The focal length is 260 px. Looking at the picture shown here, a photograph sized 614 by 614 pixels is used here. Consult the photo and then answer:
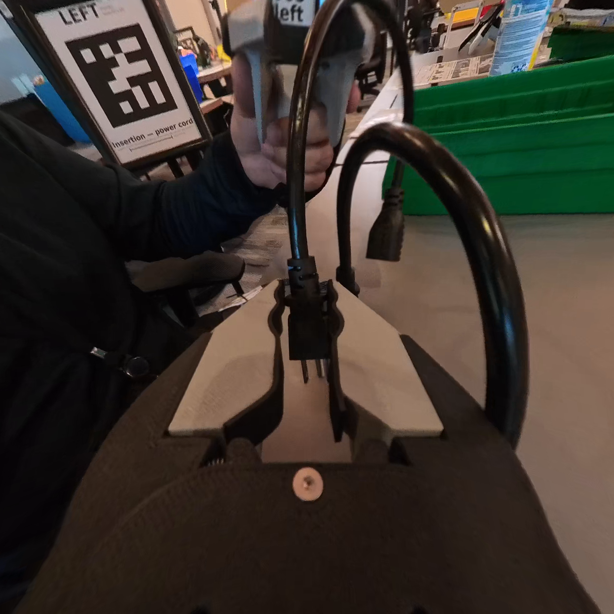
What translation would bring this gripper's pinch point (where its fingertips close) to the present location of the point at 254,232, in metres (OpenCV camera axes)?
(-0.394, -0.551, 1.789)

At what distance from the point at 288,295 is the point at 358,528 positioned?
0.098 m

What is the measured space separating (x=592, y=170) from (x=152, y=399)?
1.356 feet

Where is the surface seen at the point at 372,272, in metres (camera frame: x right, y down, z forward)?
(0.077, -0.041, 0.303)

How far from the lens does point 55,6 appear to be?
1.604 ft

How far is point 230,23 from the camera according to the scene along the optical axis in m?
0.134

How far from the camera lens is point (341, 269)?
19.8 centimetres

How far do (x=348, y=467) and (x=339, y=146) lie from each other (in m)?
0.237

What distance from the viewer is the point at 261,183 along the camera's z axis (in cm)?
29.1

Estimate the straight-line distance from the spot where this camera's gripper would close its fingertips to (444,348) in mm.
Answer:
147

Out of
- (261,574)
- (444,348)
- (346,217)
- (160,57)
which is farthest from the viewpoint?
(160,57)

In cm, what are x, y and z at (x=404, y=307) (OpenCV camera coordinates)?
(9.9, 0.0, 26.0)

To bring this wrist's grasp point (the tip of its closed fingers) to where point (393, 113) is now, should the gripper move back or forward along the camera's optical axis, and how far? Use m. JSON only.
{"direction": "forward", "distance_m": 0.537}

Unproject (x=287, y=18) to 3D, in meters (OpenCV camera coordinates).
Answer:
(-0.015, -0.230, 0.205)

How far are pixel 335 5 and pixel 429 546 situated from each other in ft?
0.590

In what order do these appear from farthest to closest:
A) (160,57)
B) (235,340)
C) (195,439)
(160,57), (235,340), (195,439)

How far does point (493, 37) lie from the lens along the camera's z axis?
0.955m

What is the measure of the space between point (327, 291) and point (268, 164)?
190mm

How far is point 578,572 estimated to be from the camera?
0.129 meters

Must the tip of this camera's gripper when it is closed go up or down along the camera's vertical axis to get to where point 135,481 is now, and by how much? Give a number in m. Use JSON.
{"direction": "down", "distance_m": 0.050}

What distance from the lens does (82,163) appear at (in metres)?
0.346

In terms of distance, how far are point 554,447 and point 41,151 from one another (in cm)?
56.2

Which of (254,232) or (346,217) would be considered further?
(254,232)

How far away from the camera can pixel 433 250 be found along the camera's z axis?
0.307 meters

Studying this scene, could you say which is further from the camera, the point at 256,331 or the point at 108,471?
the point at 256,331

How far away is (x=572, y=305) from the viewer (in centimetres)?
22.5

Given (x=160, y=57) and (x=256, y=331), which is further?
(x=160, y=57)
